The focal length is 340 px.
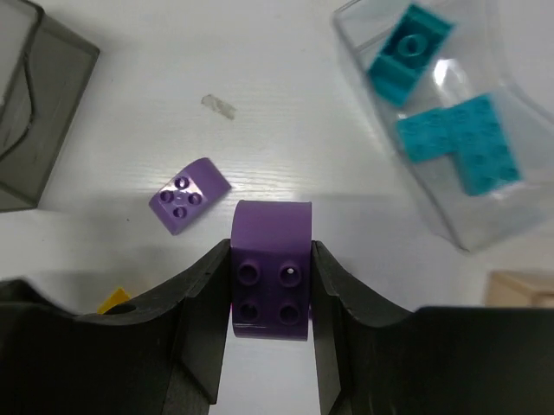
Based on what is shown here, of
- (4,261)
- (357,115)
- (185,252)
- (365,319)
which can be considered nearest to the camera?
(365,319)

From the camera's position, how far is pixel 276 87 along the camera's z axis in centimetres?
26.4

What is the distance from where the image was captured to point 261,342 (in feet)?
0.905

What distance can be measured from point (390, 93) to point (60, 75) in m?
0.245

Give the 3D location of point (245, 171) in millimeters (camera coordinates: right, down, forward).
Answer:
(-31, -27, 271)

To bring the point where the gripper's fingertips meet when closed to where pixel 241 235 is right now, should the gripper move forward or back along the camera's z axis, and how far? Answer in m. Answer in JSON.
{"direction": "back", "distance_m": 0.018}

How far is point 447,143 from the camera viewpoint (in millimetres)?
225

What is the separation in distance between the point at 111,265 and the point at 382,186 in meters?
0.235

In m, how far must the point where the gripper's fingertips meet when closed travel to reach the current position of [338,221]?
0.123

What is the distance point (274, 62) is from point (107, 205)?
18.3cm

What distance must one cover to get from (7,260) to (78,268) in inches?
2.81

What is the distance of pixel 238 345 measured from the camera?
279 millimetres

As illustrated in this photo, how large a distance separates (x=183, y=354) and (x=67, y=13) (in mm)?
330

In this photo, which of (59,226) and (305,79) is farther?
(59,226)

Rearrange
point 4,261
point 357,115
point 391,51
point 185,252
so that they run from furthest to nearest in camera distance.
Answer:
point 4,261 > point 185,252 > point 357,115 > point 391,51

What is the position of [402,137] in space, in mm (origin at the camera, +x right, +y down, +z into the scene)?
(80, -46, 230)

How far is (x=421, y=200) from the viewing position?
253mm

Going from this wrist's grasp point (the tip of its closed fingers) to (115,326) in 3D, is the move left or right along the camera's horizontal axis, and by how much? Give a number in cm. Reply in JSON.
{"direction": "left", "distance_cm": 1.7}

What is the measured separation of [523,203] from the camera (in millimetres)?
244

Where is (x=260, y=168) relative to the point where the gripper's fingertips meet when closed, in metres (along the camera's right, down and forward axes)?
(-0.014, -0.048, 0.120)

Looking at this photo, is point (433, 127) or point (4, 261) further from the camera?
point (4, 261)

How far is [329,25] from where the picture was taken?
0.256m

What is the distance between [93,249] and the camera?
292 mm

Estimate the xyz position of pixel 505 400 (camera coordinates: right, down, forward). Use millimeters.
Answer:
(19, 17, 29)

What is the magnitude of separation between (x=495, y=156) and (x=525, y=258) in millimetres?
83

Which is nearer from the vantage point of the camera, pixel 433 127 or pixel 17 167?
pixel 433 127

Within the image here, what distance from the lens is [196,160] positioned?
0.276 meters
